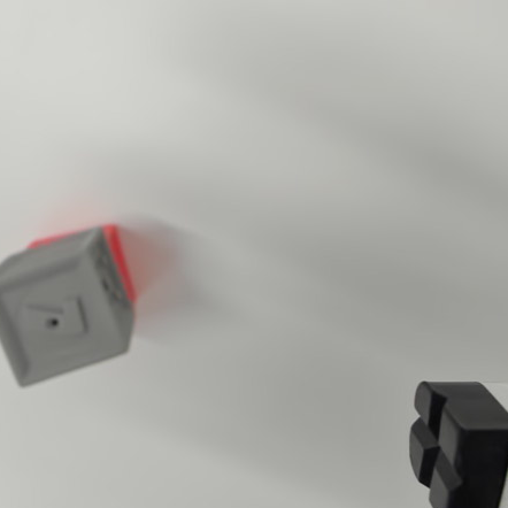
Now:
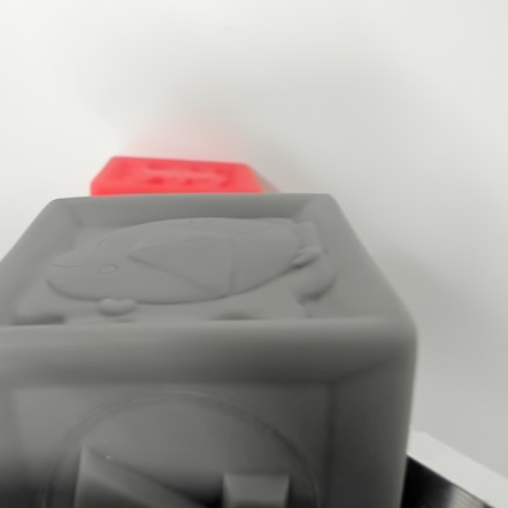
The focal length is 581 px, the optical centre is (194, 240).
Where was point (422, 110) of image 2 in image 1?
[204, 168]
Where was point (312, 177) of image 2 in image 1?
[153, 223]
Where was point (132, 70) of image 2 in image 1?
[27, 190]
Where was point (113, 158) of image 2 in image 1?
[31, 243]
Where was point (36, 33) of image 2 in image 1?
out of view
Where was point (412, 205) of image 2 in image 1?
[219, 224]
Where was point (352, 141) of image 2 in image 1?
[169, 196]
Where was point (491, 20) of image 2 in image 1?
[225, 106]
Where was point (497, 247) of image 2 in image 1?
[282, 235]
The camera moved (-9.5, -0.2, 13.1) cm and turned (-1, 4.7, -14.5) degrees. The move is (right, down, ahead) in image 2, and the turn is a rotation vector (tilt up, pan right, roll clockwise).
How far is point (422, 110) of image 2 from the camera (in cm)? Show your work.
Match in image 1: (204, 168)
Lens distortion: small
Corrected for the turn = (204, 168) rotated by (1, -4.7, 14.5) degrees = (176, 157)
Disparity in x = 176 − 422 = -246 px
Pixels from centre = 176 − 194 = -18 px
Depth = (focal length × move right − pixels from centre × move ahead) / disparity = (581 × (-9.5) − (-18) × 13.1) / (-246) = (-5519.5 − (-235.8)) / (-246) = -5283.7 / (-246) = 21.5 cm
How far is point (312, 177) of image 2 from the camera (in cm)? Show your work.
Match in image 1: (153, 223)
Lens distortion: small
Corrected for the turn = (153, 223) rotated by (1, -4.7, 14.5) degrees = (112, 197)
Disparity in x = 112 − 312 = -200 px
Pixels from centre = 112 − 194 = -82 px
Depth = (focal length × move right − pixels from centre × move ahead) / disparity = (581 × (-9.5) − (-82) × 13.1) / (-200) = (-5519.5 − (-1074.2)) / (-200) = -4445.3 / (-200) = 22.2 cm
